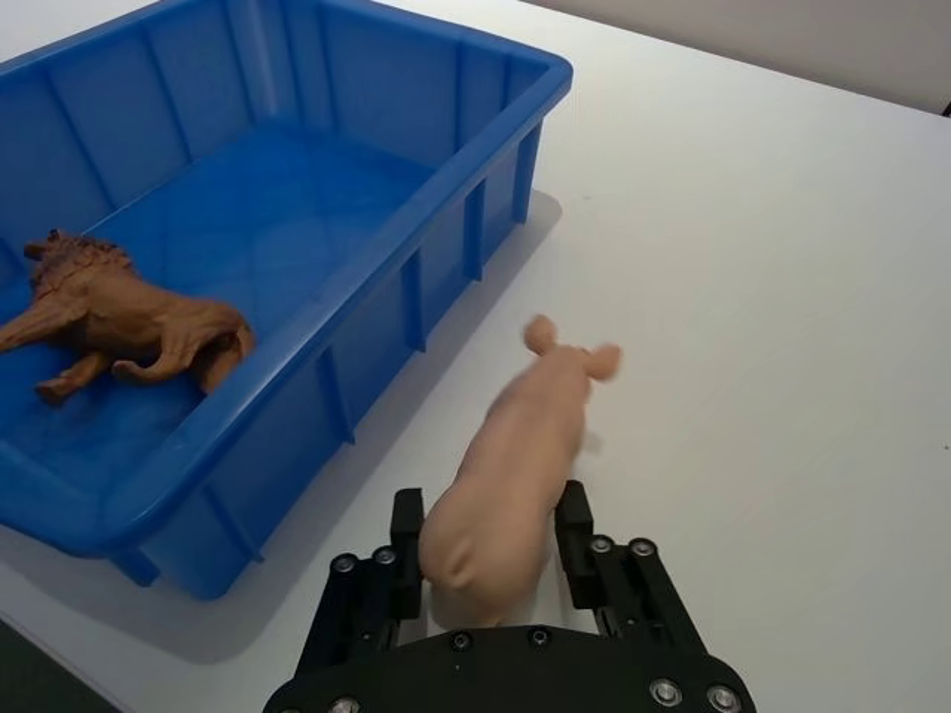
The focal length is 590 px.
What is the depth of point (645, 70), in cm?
40.2
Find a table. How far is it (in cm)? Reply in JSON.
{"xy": [773, 297], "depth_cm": 26.3}
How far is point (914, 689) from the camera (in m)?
0.163
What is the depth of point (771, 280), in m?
0.271
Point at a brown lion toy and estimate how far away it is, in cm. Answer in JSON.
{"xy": [128, 320], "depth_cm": 19.4}
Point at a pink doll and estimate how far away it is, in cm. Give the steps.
Position in the image: (513, 446)
Edges: (463, 459), (560, 495)
Size in the image = sqrt((560 - 463)^2 + (495 - 459)^2) = 103 px
Real size: about 2.9 cm
Depth = focal length * real size / size in the image = 590 * 2.9 / 103 = 16.6 cm
